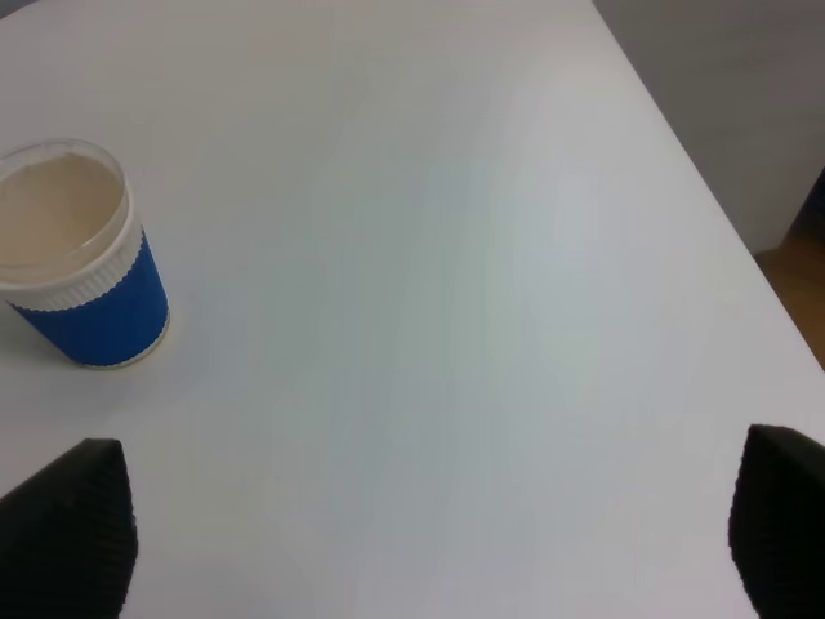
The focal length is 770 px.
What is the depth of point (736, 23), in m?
0.791
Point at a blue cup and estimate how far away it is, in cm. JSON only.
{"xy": [79, 271], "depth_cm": 33.4}
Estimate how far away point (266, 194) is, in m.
0.482
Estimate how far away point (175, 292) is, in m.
0.438
